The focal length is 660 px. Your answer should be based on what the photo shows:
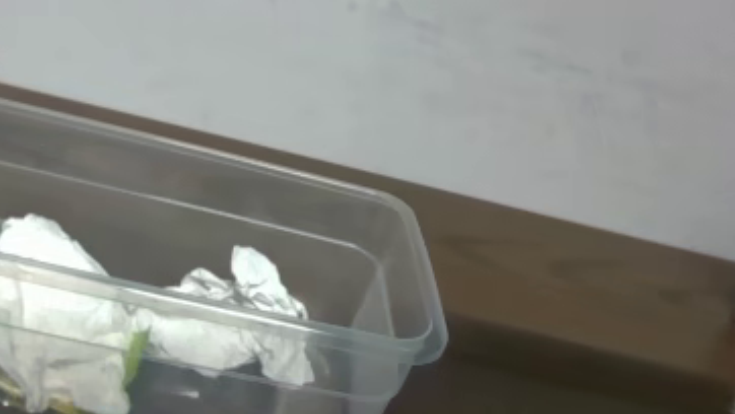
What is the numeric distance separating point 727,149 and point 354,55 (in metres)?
0.354

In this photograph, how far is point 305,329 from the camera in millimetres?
241

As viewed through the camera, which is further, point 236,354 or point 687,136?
point 687,136

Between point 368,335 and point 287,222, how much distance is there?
0.380 ft

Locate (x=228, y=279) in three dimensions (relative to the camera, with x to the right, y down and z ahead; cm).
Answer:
(-7.5, 3.9, 34.9)

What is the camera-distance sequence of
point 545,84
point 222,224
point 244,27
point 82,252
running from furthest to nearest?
point 545,84, point 244,27, point 222,224, point 82,252

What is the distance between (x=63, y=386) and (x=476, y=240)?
0.390 m

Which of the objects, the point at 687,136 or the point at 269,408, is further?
the point at 687,136

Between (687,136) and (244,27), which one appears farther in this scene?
(687,136)

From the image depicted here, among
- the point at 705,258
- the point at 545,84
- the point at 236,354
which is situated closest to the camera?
the point at 236,354

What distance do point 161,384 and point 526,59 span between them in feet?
1.479

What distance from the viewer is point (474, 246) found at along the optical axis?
564 millimetres

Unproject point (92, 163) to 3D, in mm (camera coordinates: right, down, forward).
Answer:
(-141, -23, 325)

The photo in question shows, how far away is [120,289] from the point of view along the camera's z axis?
22.6 cm

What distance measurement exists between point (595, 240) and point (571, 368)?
9.25 inches

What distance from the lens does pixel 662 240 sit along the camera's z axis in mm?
694

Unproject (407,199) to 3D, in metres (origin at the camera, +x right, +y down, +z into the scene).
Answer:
(0.033, -0.006, 0.606)

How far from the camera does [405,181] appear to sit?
2.099ft

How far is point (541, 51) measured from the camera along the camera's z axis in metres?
0.595

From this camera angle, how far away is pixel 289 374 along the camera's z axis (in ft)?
0.842

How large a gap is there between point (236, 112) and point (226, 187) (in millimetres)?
271

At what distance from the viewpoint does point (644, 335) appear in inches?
20.47

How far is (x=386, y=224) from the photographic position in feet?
1.158
